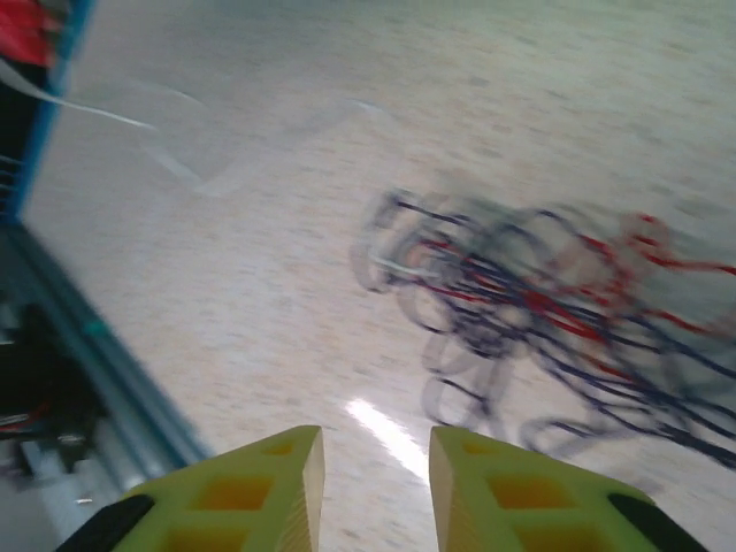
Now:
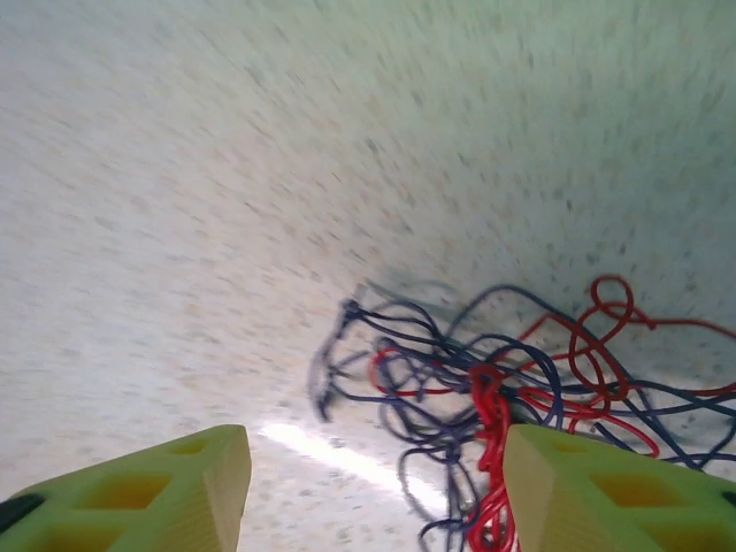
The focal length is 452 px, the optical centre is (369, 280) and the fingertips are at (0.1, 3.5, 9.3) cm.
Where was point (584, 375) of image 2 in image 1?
[606, 300]
